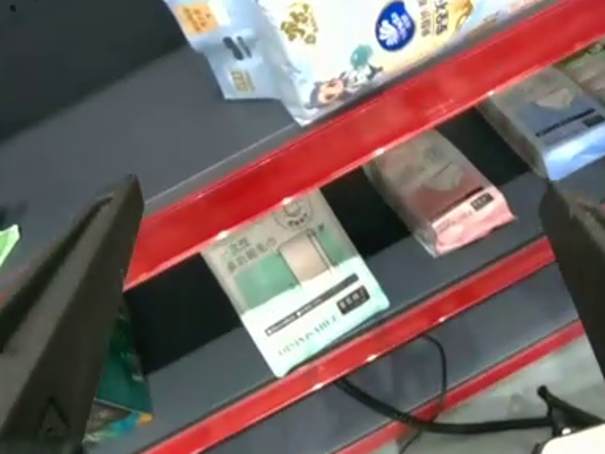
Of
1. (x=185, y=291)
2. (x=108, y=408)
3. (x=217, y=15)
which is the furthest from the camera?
(x=185, y=291)

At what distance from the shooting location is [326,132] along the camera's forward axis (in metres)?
0.338

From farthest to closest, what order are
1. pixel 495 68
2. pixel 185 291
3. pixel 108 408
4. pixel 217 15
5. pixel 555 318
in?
pixel 555 318
pixel 185 291
pixel 108 408
pixel 495 68
pixel 217 15

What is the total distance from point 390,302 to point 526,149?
0.288 meters

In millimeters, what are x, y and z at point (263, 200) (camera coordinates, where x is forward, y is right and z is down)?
(351, -26, -18)

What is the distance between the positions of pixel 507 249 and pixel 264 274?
1.042 ft

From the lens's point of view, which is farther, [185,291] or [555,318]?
[555,318]

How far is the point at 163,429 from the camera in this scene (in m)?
0.656

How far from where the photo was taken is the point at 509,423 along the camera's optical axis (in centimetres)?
100.8

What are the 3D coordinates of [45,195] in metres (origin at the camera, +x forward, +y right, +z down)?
(0.370, -0.182, -0.022)

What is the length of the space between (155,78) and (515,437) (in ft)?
3.131

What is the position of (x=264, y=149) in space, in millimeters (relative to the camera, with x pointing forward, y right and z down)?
(339, -24, -51)

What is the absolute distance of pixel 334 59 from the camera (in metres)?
0.296

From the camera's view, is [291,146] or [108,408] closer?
[291,146]

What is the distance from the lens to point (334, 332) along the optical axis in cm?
64.1

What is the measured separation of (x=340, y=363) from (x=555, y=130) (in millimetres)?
424

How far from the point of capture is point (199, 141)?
35.8cm

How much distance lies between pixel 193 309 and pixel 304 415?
1.198 ft

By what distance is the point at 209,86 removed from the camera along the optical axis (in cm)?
38.4

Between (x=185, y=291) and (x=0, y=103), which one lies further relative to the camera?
(x=185, y=291)

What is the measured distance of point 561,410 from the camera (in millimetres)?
949

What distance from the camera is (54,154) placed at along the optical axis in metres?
0.390

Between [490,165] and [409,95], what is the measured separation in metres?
0.454
